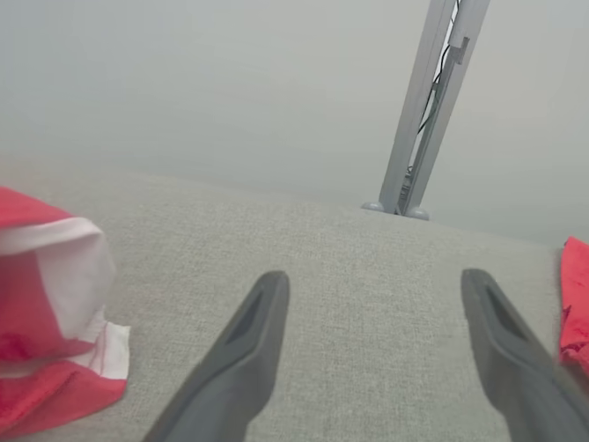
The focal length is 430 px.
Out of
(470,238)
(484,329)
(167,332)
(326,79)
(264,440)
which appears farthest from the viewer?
(326,79)

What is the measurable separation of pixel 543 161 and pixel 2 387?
656 millimetres

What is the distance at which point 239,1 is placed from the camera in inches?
21.84

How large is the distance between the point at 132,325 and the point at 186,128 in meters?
0.47

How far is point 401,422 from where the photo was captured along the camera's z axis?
7.59 inches

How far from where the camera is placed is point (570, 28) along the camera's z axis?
1.660ft

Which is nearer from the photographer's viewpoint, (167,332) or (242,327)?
(242,327)

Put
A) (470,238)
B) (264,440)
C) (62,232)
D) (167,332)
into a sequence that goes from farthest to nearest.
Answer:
1. (470,238)
2. (167,332)
3. (264,440)
4. (62,232)

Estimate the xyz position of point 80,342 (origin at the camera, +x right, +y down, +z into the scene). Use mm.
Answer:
(-86, 50, 195)

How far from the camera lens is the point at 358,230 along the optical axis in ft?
1.15

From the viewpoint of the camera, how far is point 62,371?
17.9 cm

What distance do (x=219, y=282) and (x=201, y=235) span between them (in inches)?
2.08

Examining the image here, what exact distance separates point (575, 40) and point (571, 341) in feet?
1.52

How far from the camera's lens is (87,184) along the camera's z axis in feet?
1.16

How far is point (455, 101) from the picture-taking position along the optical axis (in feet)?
1.92

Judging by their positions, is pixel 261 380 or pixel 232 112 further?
pixel 232 112

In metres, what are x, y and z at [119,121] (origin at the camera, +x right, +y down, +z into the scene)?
(-0.241, -0.138, 0.663)

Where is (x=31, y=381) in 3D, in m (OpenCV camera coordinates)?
(-0.097, 0.060, 0.179)

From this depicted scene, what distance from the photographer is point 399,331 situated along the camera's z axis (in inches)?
9.58

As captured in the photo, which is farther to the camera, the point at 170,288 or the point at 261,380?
the point at 170,288

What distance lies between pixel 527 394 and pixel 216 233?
0.869ft

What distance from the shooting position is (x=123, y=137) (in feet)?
2.22

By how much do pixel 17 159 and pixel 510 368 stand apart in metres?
0.41
